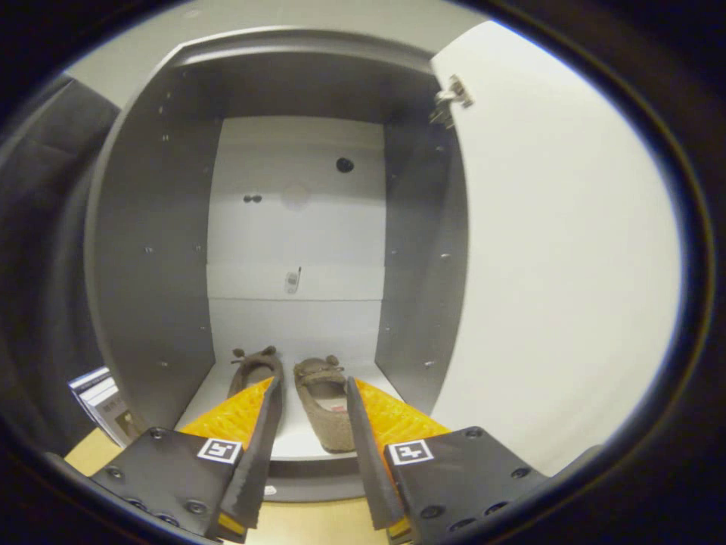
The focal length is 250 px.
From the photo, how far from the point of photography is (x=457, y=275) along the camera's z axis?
273 millimetres

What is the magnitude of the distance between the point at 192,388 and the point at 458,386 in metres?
0.389

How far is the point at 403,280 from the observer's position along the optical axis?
0.414 m

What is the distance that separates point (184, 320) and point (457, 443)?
15.44 inches

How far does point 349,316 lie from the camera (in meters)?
0.499

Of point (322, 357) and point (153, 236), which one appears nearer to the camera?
point (153, 236)

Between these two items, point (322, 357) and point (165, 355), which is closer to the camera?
point (165, 355)

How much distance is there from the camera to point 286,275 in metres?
0.459

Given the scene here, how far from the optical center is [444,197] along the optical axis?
0.294m

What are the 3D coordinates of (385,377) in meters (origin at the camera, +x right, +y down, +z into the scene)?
(0.050, 0.235, 0.449)

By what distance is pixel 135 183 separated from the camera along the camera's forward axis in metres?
0.162

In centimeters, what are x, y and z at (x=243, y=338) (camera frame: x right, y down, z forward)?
(-23.9, 15.5, 44.5)

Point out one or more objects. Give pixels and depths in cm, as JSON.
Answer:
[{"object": "shoe cabinet", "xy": [153, 250], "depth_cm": 22.0}]

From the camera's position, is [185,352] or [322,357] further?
[322,357]

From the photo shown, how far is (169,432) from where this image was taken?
5.1 centimetres

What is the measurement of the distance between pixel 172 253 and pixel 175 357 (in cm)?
17.3

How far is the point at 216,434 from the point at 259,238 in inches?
16.83

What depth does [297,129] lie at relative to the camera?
0.442 metres
